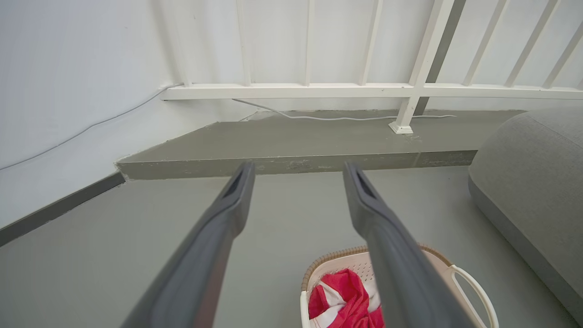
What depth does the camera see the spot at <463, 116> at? 99.8cm
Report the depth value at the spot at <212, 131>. 83.1cm
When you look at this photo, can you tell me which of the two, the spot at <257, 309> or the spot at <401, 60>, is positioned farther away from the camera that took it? the spot at <401, 60>
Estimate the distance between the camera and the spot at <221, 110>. 87.7cm
